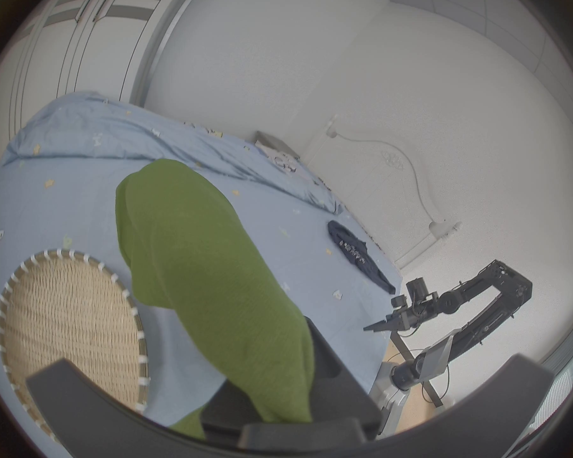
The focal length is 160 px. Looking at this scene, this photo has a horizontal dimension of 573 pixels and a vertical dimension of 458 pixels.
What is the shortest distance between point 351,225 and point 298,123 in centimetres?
137.8

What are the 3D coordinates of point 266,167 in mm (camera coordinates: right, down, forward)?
(-95, -297, 764)

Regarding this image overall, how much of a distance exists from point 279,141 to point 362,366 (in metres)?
2.04

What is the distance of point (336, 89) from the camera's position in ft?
4.44

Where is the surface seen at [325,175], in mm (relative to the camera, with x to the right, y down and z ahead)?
(373, -515, 1517)

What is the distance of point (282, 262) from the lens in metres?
0.49

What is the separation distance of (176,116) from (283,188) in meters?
1.24

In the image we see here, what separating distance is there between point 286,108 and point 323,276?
185.2 cm

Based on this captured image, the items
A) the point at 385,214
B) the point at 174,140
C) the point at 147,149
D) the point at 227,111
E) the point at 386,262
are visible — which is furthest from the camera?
the point at 227,111

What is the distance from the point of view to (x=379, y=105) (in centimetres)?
110.5

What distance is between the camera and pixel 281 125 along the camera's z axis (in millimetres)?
1751

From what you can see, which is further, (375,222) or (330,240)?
(375,222)

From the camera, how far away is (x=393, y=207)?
1.15 metres

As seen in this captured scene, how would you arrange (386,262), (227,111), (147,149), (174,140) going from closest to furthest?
(147,149), (174,140), (386,262), (227,111)

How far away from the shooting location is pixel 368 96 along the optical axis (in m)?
1.16

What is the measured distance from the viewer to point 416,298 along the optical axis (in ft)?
1.24

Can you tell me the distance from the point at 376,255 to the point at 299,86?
6.037 ft

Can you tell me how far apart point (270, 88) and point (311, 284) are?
5.904ft

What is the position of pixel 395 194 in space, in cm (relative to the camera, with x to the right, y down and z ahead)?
(84.5, -27.0, 112.7)

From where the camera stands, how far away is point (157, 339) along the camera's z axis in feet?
0.62

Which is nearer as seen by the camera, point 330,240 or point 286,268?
point 286,268

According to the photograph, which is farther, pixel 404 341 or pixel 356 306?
pixel 404 341

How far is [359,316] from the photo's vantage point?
50.6cm
